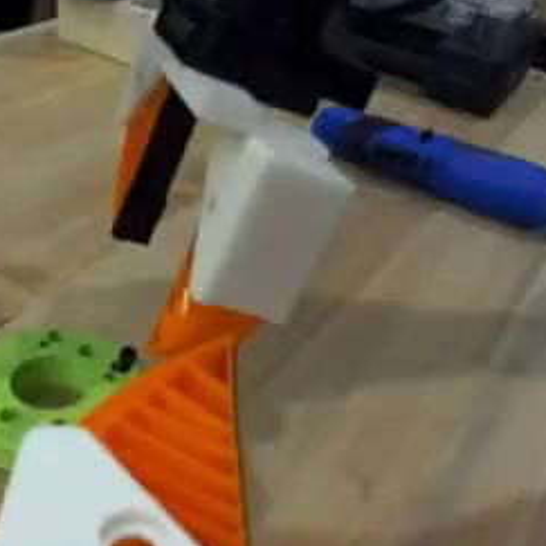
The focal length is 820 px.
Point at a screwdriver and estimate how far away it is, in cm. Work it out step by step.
Location: (504, 187)
Edges: (434, 194), (453, 137)
Apparent size = sqrt((453 - 434)^2 + (194 - 137)^2) = 60 px
Real size: about 4.6 cm
Distance from the camera = focal length * real size / apparent size = 820 * 4.6 / 60 = 62.9 cm
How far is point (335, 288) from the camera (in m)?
0.518
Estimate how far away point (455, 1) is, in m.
0.766
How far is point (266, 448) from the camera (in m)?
0.396
